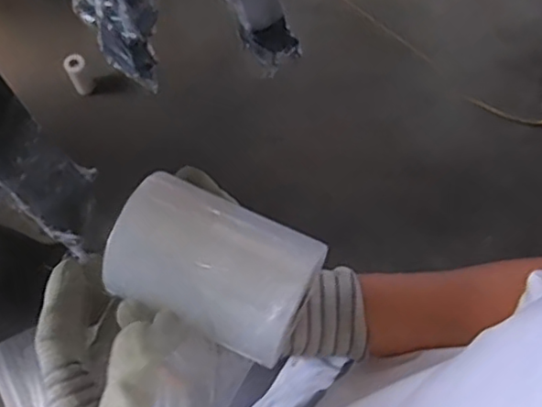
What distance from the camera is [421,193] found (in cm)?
150.2

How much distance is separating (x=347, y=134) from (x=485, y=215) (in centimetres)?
37.4

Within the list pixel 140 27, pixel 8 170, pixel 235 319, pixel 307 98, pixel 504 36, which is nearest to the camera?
pixel 235 319

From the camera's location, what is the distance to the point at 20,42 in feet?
5.539

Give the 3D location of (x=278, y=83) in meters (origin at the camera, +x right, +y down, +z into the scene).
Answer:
(0.016, -0.272, 1.520)

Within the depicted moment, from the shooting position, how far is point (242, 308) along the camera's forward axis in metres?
0.316

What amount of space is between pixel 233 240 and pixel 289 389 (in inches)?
7.03

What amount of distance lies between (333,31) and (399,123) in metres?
0.269

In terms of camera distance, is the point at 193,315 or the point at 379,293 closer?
the point at 193,315

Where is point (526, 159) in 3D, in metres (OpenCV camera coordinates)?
(0.600, -0.098, 1.541)

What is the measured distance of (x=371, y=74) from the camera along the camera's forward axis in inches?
62.52

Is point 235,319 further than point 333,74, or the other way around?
point 333,74

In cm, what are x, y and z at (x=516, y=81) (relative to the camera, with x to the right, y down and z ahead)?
(60.5, -29.4, 163.9)

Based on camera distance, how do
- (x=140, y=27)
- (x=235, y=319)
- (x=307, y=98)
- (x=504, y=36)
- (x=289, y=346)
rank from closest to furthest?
(x=235, y=319) → (x=289, y=346) → (x=140, y=27) → (x=307, y=98) → (x=504, y=36)

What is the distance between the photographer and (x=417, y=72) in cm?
163.2

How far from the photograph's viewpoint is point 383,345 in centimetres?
37.8

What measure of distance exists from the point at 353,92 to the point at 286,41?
736 mm

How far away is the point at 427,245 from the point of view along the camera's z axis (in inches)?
57.18

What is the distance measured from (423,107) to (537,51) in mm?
340

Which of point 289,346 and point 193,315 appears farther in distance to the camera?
point 289,346

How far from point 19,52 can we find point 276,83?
2.340 ft

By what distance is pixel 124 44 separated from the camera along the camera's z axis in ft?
2.879

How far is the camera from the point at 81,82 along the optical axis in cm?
153.8
